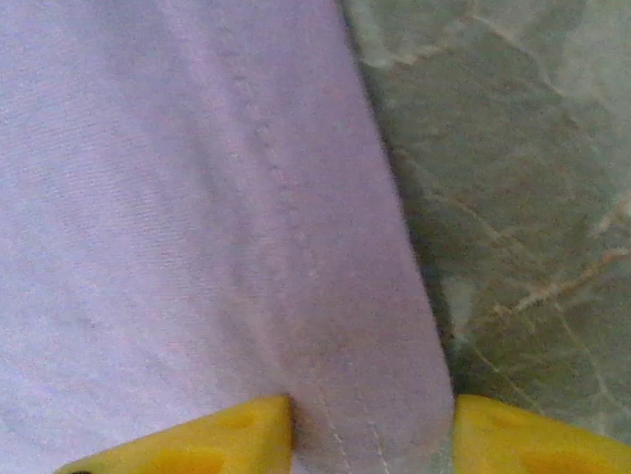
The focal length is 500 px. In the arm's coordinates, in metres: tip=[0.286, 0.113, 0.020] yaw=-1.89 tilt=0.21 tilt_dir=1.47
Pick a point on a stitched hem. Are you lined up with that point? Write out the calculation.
Stitched hem: at (341, 350)
Spot straight below the gripper: (373, 418)
Gap right in the picture ≈ -0.006 m
Gap up in the picture ≈ 0.016 m
Picture right, in the arm's axes = (cos(yaw), sin(yaw)) = (cos(-1.89), sin(-1.89)) = (-0.314, -0.949)
Picture up, in the arm's axes = (-sin(yaw), cos(yaw)) = (0.949, -0.314)
Move = gap right · picture right + gap up · picture up = -0.006 · (-0.314, -0.949) + 0.016 · (0.949, -0.314) = (0.017, 0.001) m
Target = tip + move = (0.286, 0.113) + (0.017, 0.001) = (0.303, 0.114) m
Distance to move = √(0.017² + 0.001²) = 0.017 m
Lined up (within 0.02 m)? 0.017 < 0.02, so yes
